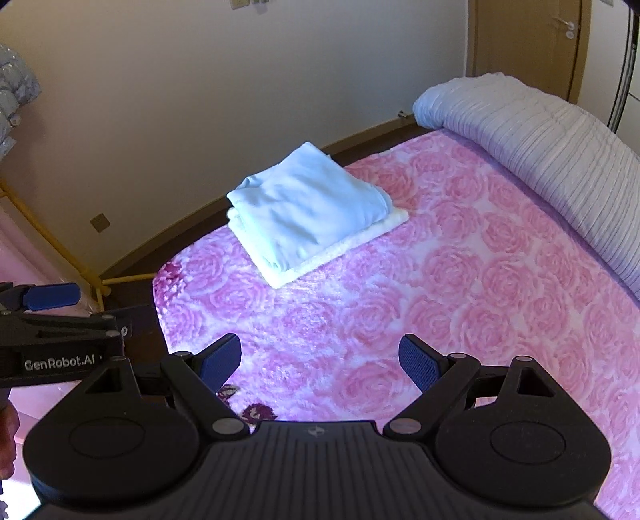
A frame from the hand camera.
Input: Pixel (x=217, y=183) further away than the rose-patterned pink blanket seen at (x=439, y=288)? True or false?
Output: True.
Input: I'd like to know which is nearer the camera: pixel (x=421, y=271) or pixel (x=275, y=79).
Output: pixel (x=421, y=271)
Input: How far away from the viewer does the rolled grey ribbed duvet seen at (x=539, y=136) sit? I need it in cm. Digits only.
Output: 60.0
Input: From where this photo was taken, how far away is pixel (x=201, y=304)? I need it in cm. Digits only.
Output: 57.5
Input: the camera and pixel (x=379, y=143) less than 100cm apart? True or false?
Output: False.
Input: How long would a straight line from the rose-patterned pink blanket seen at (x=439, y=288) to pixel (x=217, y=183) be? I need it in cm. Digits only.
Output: 131.3
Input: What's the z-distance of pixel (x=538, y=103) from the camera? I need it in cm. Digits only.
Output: 67.2
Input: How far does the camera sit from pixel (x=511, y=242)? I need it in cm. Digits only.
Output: 59.1
